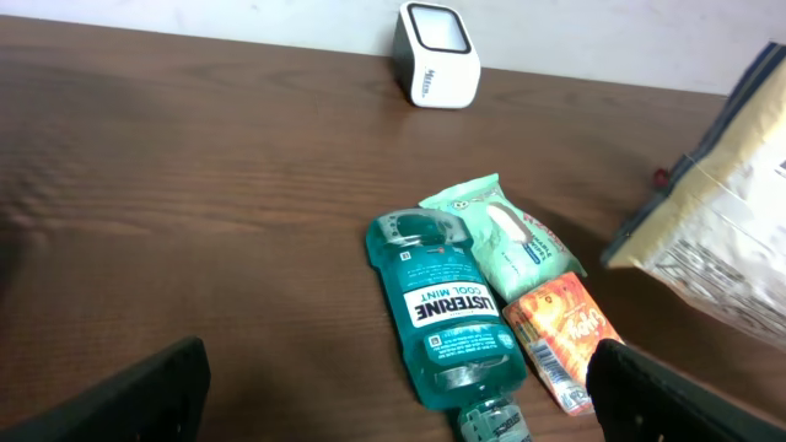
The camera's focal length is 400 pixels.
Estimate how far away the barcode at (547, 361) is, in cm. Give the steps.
Actual span ≈ 2.7 cm
Edge pixels: (535, 343), (562, 382)
Apparent span = √((562 - 535)² + (382 - 343)²) = 47 px
Distance from the camera = focal length × actual span / apparent span = 400 × 2.7 / 47 = 23.0 cm
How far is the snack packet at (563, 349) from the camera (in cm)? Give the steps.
Actual span ≈ 5.2 cm
Edge pixels: (537, 368), (606, 319)
Apparent span = √((606 - 537)² + (368 - 319)²) = 85 px
Distance from the camera = focal length × actual span / apparent span = 400 × 5.2 / 85 = 24.5 cm
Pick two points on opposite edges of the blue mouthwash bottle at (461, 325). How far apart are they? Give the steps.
Actual span ≈ 6.1 cm
Edge pixels: (403, 348), (498, 311)
Apparent span = √((498 - 403)² + (348 - 311)²) = 102 px
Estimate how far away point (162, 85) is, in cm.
40.6
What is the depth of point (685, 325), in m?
0.32
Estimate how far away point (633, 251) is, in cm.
23.4
